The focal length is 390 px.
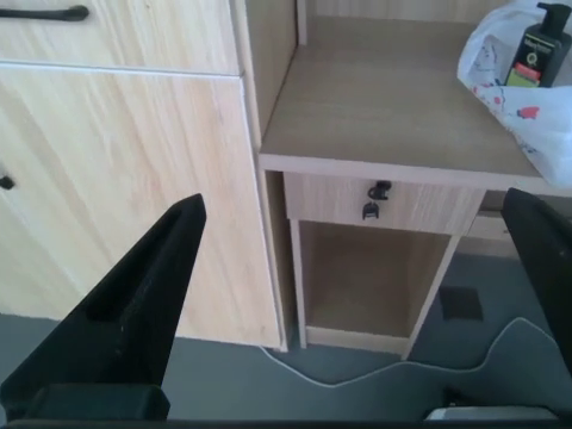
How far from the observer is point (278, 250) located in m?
0.725

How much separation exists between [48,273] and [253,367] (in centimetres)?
51.9

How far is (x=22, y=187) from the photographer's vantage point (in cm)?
65.7

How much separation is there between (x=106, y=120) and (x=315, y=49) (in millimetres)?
384

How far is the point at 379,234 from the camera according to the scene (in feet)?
3.653

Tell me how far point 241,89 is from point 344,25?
1.357 feet

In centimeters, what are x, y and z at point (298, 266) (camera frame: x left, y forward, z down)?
(-2.5, 75.7, 10.2)

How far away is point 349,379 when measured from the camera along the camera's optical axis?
0.981 metres

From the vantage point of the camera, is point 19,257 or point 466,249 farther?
point 466,249

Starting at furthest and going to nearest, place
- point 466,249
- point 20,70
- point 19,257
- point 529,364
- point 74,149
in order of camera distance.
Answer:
point 466,249
point 529,364
point 19,257
point 74,149
point 20,70

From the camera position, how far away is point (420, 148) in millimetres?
530

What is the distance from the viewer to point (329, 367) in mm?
1002

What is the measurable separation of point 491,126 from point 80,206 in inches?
25.79

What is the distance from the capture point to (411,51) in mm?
700

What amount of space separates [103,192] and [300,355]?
65.1cm

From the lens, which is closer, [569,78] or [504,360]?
[569,78]

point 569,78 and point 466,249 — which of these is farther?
point 466,249

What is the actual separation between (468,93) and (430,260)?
322 millimetres

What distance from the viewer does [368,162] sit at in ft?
1.685

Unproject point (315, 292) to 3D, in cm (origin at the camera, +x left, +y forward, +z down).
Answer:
(-7.7, 101.3, 20.5)

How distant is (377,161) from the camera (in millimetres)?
514

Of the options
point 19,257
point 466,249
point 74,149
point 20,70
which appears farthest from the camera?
point 466,249

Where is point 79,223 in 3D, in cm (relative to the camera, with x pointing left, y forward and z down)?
(35.4, 70.5, 1.7)
